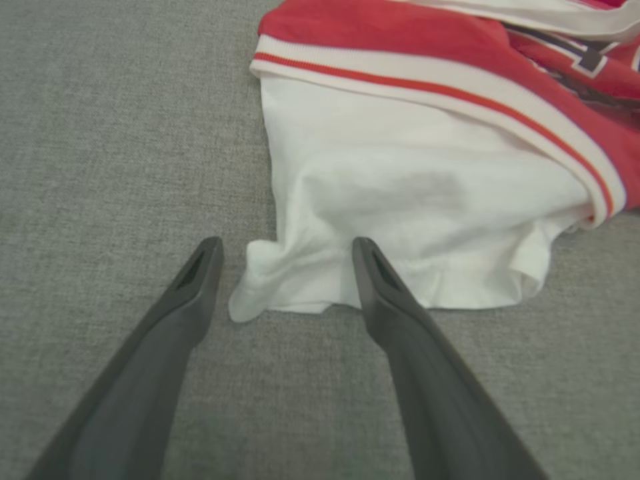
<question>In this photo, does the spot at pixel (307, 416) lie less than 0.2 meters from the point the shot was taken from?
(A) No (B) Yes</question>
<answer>B</answer>
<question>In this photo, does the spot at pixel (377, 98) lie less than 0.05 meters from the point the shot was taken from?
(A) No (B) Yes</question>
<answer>A</answer>
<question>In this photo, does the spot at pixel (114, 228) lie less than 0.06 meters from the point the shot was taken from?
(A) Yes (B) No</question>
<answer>B</answer>
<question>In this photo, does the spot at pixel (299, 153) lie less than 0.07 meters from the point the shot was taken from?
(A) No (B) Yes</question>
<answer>A</answer>
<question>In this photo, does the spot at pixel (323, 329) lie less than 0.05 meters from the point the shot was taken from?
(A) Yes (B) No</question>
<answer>B</answer>
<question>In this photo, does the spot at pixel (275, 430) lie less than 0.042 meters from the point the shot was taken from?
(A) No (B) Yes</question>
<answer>A</answer>
